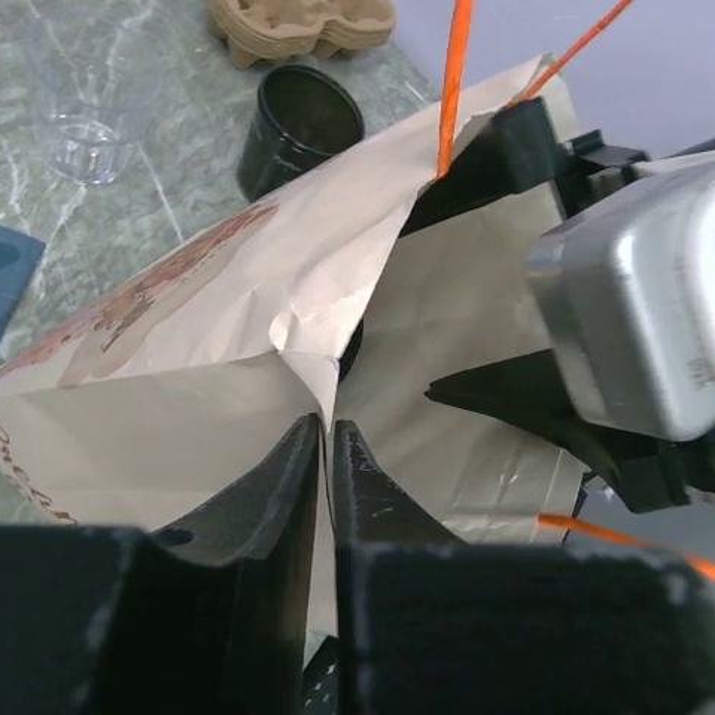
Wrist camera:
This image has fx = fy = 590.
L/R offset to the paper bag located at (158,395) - Left 4.8 centimetres.
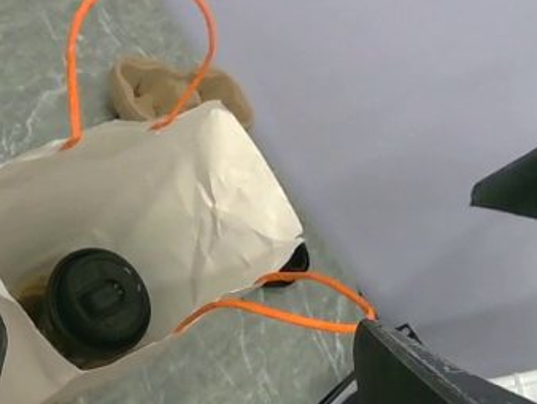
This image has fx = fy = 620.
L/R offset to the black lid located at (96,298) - Left 7.8 centimetres.
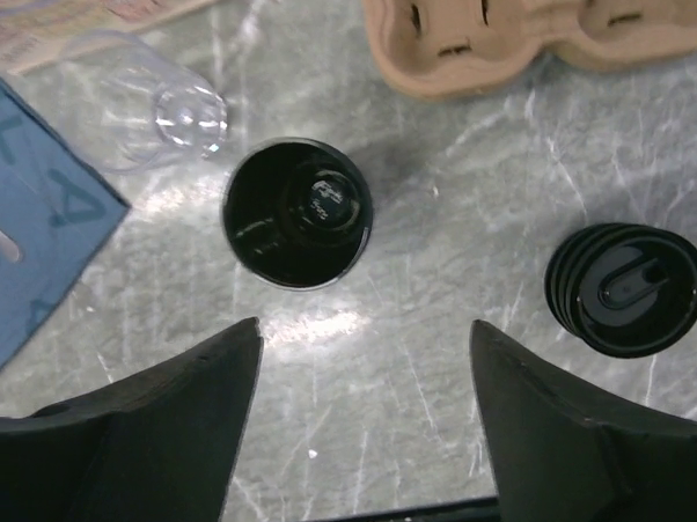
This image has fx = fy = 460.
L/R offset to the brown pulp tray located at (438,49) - Right 4.3 centimetres.
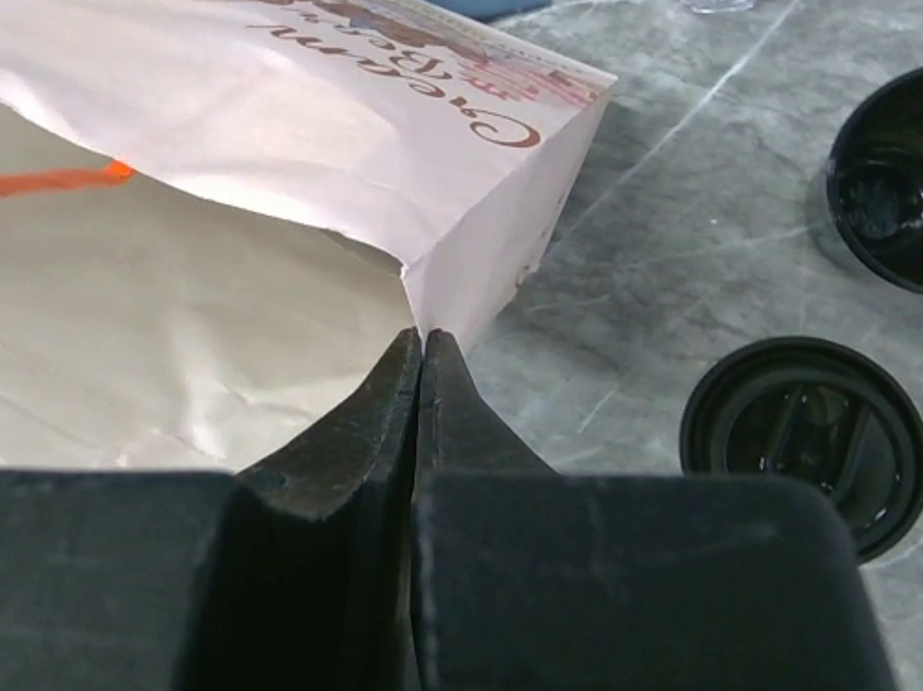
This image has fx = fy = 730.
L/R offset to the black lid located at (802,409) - Right 13.6 centimetres.
